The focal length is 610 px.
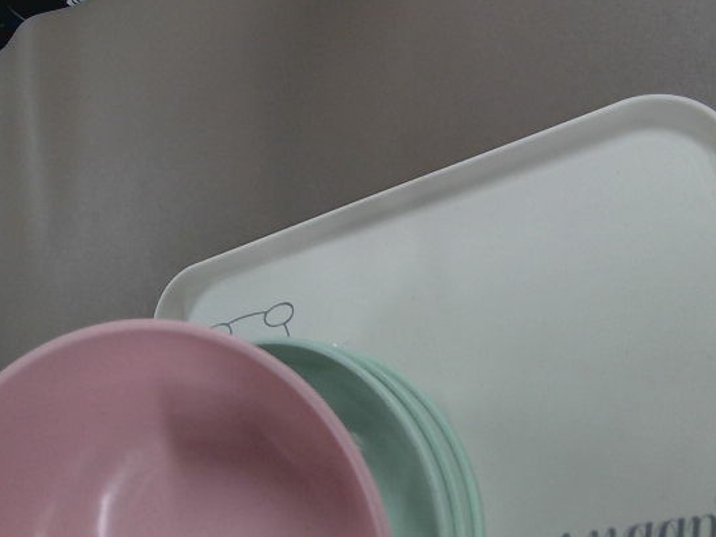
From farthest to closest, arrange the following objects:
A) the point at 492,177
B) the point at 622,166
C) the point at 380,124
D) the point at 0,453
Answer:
1. the point at 380,124
2. the point at 492,177
3. the point at 622,166
4. the point at 0,453

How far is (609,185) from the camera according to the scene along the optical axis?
10.92 inches

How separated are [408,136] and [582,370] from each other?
0.487ft

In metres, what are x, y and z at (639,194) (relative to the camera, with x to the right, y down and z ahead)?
(0.122, -0.032, 0.271)

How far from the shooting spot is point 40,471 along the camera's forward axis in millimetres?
198

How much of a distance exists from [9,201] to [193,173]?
0.18 m

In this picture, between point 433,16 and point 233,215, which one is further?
point 233,215

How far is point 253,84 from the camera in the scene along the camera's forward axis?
39.0cm

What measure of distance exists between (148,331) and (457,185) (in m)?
0.18

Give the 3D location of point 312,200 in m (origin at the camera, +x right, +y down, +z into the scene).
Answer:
(-0.026, -0.039, 0.348)

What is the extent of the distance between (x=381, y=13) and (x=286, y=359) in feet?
0.68

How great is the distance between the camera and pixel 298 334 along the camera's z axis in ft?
1.08

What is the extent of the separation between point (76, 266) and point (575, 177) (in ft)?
1.08

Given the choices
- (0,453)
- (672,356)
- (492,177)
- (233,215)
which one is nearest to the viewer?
(0,453)

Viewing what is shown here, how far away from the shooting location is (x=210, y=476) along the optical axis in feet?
0.69

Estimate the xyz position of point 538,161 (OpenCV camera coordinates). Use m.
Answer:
(0.085, -0.051, 0.293)

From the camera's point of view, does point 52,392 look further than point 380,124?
No

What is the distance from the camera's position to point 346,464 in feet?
0.58

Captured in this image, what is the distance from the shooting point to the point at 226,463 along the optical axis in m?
0.21

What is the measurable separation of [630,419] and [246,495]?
0.505 feet

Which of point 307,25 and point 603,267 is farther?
point 307,25

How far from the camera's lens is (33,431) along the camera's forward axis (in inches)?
7.59

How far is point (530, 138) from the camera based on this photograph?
29.2 cm
